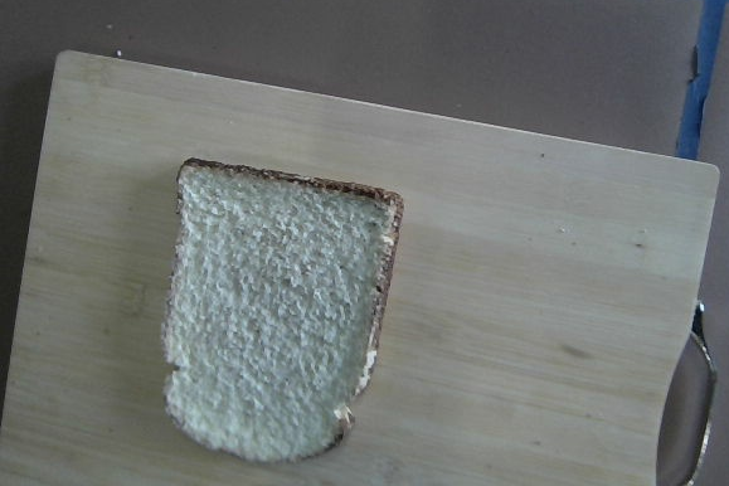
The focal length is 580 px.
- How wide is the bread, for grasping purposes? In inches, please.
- About 4.3 in, judging by the image.
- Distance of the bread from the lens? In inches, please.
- Roughly 11.6 in from the viewpoint.
